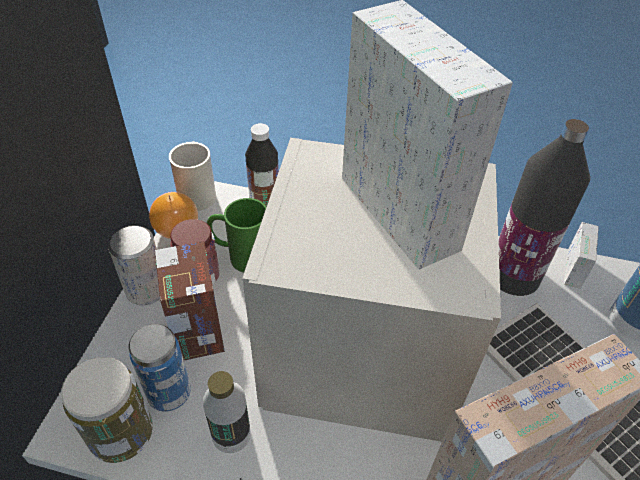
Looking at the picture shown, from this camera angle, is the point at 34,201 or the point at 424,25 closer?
the point at 424,25

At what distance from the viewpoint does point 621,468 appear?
0.764 meters

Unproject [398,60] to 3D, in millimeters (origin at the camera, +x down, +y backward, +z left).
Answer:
(-160, -523, -70)

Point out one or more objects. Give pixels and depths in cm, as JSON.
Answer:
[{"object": "box", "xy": [189, 299], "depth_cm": 77.4}, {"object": "jar", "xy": [160, 367], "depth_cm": 73.7}]

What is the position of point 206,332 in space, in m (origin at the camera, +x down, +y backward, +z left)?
(0.132, -0.838, 0.162)

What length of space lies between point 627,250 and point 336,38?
1825mm

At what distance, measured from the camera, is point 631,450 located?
781 mm

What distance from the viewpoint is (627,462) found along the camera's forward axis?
0.769m

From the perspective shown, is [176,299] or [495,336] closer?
[176,299]

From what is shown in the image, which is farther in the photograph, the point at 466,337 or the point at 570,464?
the point at 570,464

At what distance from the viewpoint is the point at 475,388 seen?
2.806 feet

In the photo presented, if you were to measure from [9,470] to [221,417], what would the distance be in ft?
1.628

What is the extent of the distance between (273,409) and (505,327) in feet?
1.238

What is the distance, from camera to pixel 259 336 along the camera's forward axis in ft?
2.249

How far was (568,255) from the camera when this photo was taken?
102.0 centimetres

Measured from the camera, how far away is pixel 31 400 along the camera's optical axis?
98.8cm

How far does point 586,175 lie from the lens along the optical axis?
80.2 centimetres

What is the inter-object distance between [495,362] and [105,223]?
0.738 metres
